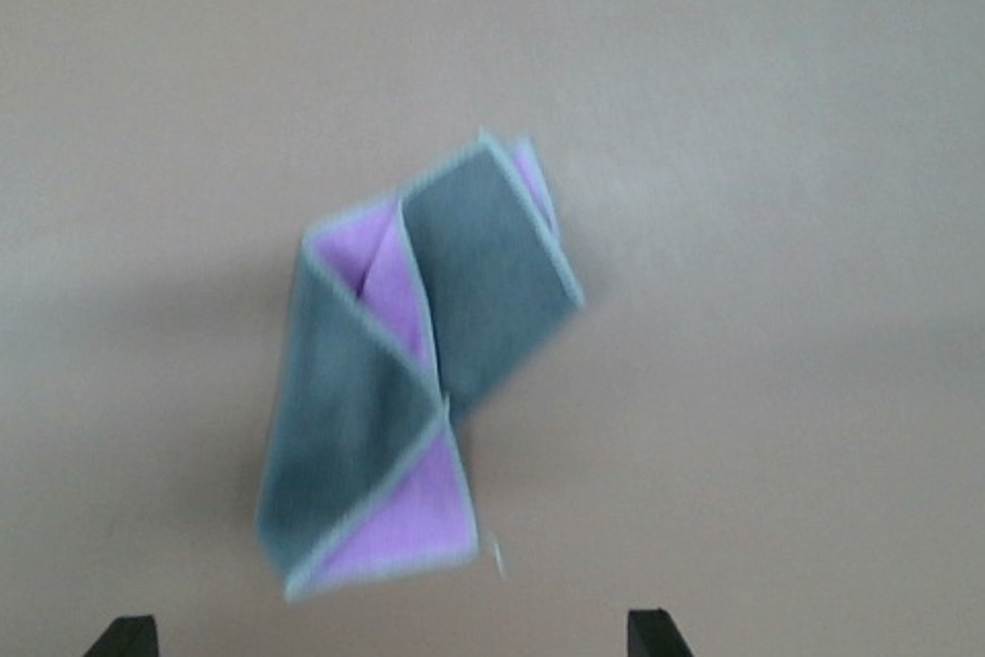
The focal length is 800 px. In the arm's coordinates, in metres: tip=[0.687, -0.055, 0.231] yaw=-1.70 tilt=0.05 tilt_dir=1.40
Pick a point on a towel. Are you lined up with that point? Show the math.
Towel: pixel (407, 372)
Spot straight below the gripper: (447, 401)
Offset right in the picture ≈ -0.019 m
Offset up in the picture ≈ 0.015 m
Picture right, in the arm's axes = (cos(yaw), sin(yaw)) = (cos(-1.70), sin(-1.70)) = (-0.129, -0.992)
Picture up, in the arm's axes = (-sin(yaw), cos(yaw)) = (0.992, -0.129)
Move = offset right · picture right + offset up · picture up = -0.019 · (-0.129, -0.992) + 0.015 · (0.992, -0.129) = (0.017, 0.017) m
Goal = tip + move = (0.687, -0.055) + (0.017, 0.017) = (0.704, -0.038) m
Distance to move = √(0.017² + 0.017²) = 0.024 m
Lined up (within 0.02 m)? 0.024 ≥ 0.02, so no
